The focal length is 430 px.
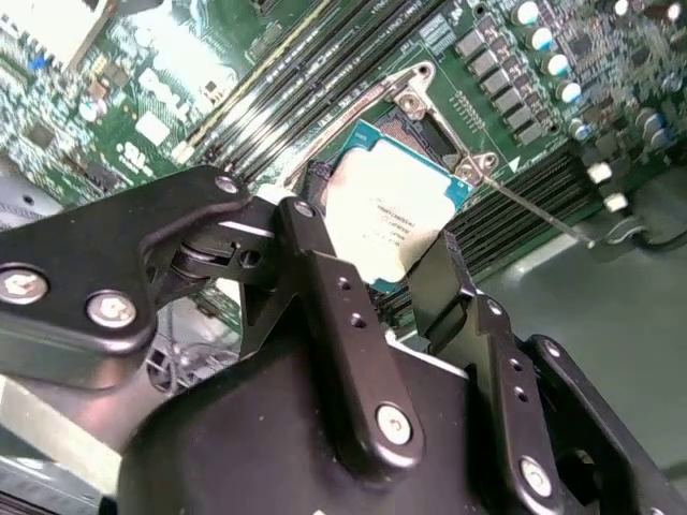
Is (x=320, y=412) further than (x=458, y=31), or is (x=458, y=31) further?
(x=458, y=31)

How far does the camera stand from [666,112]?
0.197 metres

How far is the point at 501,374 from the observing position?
0.089m

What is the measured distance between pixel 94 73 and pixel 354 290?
0.599 feet

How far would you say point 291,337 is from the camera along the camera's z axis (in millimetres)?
79

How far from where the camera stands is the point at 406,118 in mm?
199

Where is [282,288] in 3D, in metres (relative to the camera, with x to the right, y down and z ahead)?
(-0.014, 0.008, 0.097)

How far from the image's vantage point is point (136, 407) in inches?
2.40

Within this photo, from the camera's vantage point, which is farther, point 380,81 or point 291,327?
point 380,81

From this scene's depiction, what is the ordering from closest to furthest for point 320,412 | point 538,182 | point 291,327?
point 320,412, point 291,327, point 538,182

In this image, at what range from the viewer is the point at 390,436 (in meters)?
0.060

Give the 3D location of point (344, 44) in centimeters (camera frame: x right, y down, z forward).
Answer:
(0.1, -9.2, 18.4)

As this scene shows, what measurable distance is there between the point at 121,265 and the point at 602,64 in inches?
8.30

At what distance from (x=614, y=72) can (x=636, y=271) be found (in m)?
0.091

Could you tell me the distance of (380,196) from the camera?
14.3cm

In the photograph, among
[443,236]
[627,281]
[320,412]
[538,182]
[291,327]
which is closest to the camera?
[320,412]

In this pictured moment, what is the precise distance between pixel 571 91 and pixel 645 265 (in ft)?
0.283

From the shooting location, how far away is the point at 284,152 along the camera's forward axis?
0.692 feet

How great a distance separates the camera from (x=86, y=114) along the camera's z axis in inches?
8.02

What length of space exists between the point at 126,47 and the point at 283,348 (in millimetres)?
179

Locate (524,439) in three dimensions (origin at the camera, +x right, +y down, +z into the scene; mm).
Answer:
(32, 33, 75)

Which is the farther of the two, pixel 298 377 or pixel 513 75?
pixel 513 75

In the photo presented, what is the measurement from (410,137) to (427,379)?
5.72 inches
